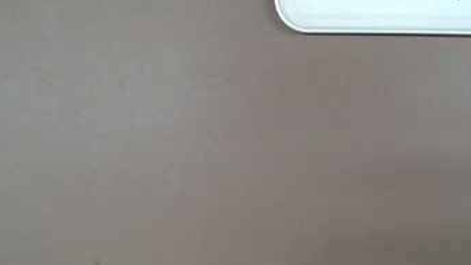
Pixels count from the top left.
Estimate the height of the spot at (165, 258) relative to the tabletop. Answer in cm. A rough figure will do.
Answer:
Its height is 0 centimetres.
